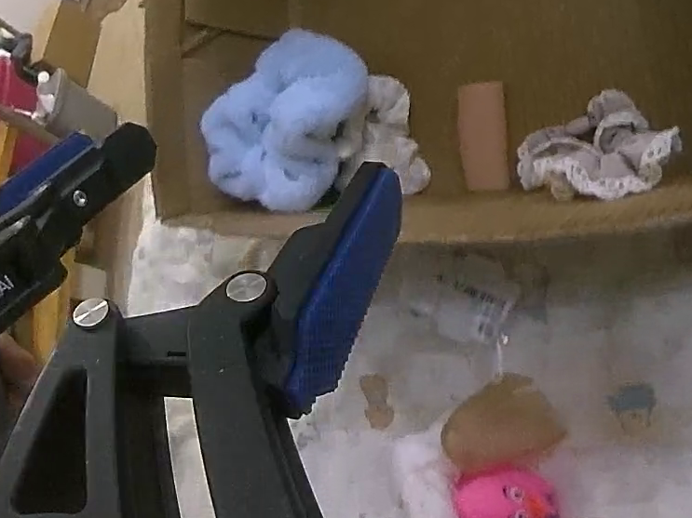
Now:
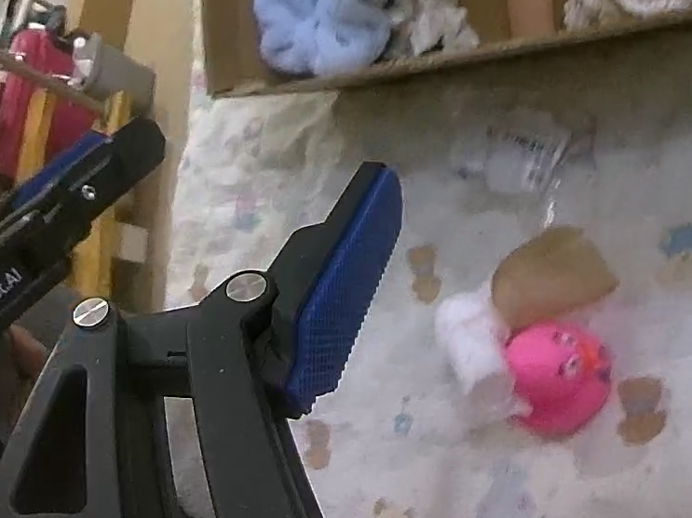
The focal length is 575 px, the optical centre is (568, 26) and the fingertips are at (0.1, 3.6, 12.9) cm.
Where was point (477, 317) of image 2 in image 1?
[428, 466]
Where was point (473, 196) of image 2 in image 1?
[424, 336]
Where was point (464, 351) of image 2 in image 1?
[416, 497]
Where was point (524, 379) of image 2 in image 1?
out of view
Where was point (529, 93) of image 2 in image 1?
[480, 243]
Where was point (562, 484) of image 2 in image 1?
out of view
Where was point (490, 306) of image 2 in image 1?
[440, 453]
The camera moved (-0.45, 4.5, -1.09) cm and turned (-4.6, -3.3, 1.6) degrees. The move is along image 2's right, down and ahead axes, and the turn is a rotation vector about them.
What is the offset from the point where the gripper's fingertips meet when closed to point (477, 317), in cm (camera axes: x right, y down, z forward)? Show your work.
In image 1: (428, 466)
Lens distortion: too large to triangulate
Estimated depth ≈ 19.2 cm
Right of the camera ≈ -3.4 cm
Down from the camera ≈ 10.8 cm
Offset = (right, down, depth) − fingertips = (-3.4, 10.8, 19.2) − (0.1, 3.6, 12.9) = (-3.5, 7.2, 6.3) cm
Would the fingertips close on that exact spot? no
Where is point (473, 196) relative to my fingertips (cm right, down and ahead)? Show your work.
In image 1: (424, 336)
Lens distortion: too large to triangulate
Estimated depth ≈ 25.3 cm
Right of the camera ≈ -4.4 cm
Down from the camera ≈ 7.8 cm
Offset = (right, down, depth) − fingertips = (-4.4, 7.8, 25.3) − (0.1, 3.6, 12.9) = (-4.5, 4.2, 12.4) cm
Would the fingertips close on that exact spot? no
